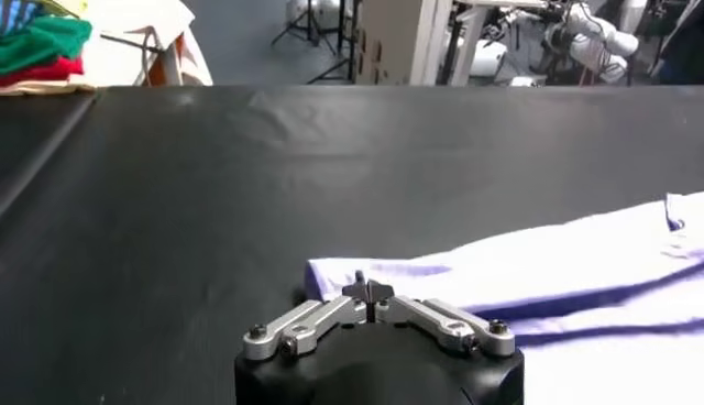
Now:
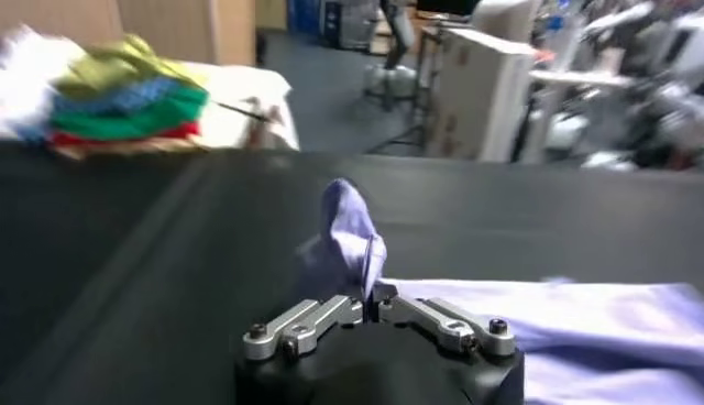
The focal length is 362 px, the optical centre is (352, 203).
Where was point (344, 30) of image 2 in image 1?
out of view
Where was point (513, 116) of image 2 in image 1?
[437, 41]
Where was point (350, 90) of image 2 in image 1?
[273, 24]
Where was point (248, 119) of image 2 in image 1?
[142, 53]
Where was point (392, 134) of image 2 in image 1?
[320, 69]
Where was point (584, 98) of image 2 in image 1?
[503, 22]
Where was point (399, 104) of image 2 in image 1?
[326, 36]
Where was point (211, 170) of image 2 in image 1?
[101, 113]
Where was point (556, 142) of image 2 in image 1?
[480, 69]
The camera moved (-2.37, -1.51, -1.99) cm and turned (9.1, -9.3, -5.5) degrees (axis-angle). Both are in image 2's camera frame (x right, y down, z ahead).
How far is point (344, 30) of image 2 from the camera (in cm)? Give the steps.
In image 1: out of view, so can't triangulate
Depth by eye ≈ 585.8 cm
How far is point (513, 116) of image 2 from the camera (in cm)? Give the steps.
In image 1: (437, 41)
Lens distortion: small
Without the rotation = (437, 41) rotated by (-9.1, 9.3, 5.5) degrees = (508, 111)
Parallax in x = 508 - 513 = -5 px, too small to triangulate
Depth by eye ≈ 131.3 cm
